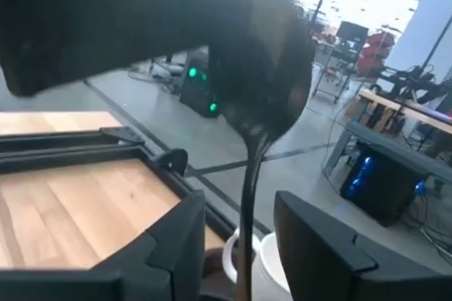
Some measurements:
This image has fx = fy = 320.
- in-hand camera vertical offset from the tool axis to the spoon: Up by 0.048 m.
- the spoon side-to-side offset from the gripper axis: Right by 0.006 m.
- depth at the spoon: 0.106 m.
